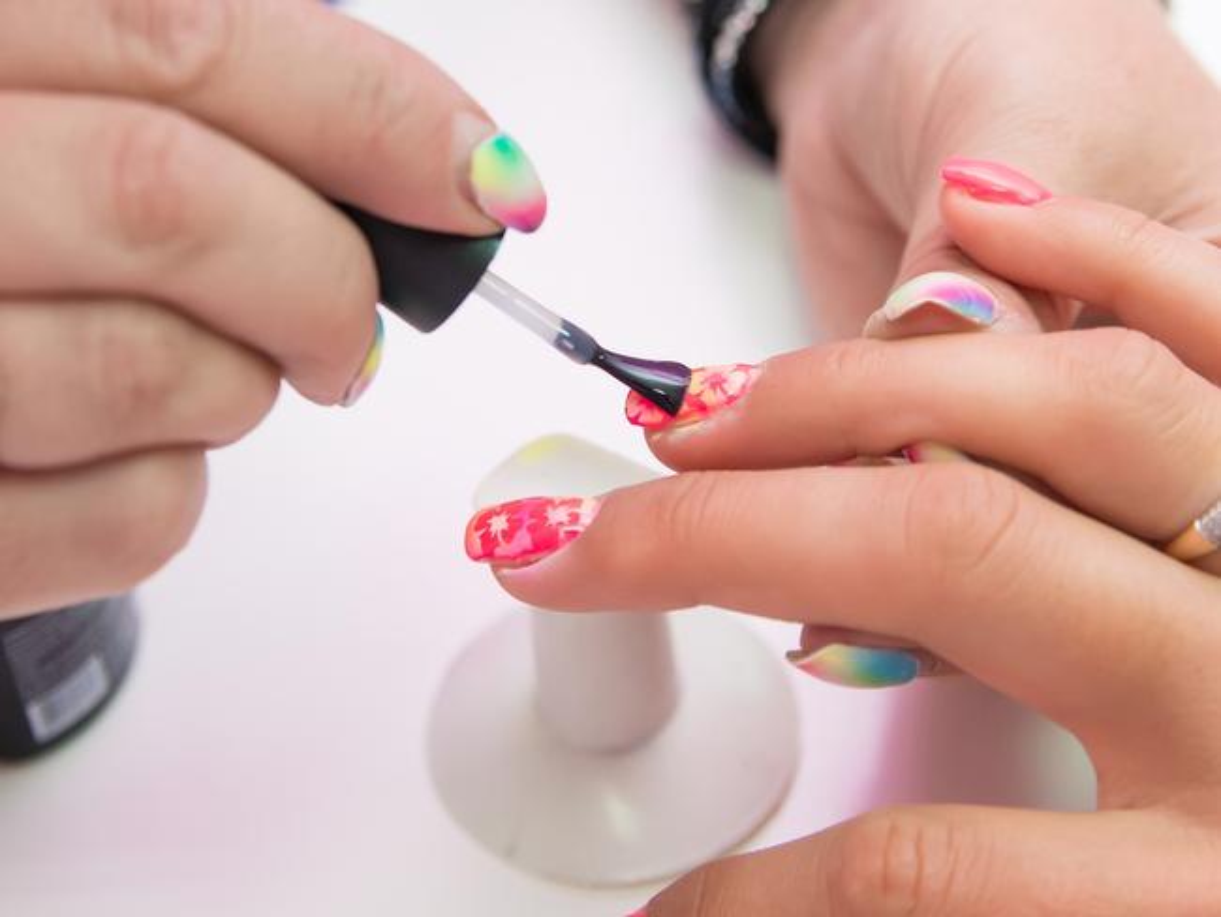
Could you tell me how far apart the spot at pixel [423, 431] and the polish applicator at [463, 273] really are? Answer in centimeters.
7.3 cm

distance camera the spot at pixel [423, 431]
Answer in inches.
9.1 in

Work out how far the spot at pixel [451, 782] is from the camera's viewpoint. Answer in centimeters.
19.4 cm

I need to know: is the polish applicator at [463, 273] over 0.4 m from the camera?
no

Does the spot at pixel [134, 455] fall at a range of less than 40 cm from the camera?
yes

